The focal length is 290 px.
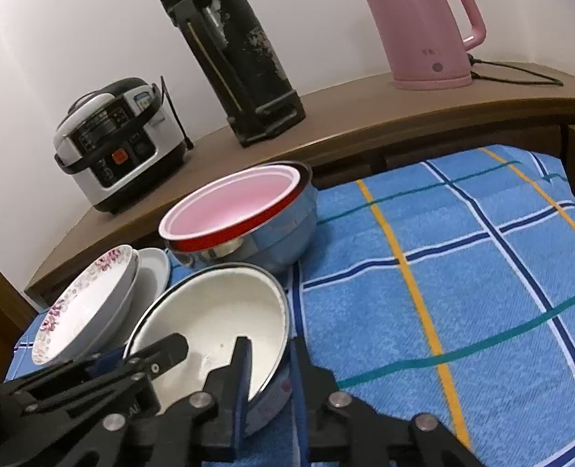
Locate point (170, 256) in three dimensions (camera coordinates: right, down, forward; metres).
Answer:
(-0.137, 0.025, 0.311)

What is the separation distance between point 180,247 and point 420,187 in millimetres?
213

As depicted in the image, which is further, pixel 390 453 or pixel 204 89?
pixel 204 89

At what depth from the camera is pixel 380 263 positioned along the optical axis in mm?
188

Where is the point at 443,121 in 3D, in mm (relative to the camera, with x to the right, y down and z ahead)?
(181, -136, 275)

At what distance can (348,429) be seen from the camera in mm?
61

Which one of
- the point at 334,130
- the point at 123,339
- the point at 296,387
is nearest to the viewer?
the point at 296,387

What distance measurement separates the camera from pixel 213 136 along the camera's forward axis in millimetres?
605

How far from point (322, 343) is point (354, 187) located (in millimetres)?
173

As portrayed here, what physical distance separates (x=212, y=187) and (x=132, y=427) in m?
0.229

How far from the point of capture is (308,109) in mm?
455

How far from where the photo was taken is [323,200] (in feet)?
0.927

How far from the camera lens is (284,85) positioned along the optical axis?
36.7cm

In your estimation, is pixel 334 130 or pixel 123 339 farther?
pixel 334 130

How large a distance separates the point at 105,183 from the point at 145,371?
0.374 metres

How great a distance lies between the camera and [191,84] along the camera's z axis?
0.598 metres

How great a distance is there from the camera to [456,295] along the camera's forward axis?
0.146 meters

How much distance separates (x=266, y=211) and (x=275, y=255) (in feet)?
0.103

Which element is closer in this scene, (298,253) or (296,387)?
(296,387)

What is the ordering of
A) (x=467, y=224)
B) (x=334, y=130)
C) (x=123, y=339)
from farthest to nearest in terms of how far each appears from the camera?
(x=334, y=130), (x=123, y=339), (x=467, y=224)

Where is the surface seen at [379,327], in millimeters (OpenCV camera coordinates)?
(54, 52, 150)

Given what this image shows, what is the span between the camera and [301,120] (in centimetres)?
40.0

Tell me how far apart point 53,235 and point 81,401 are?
702 millimetres
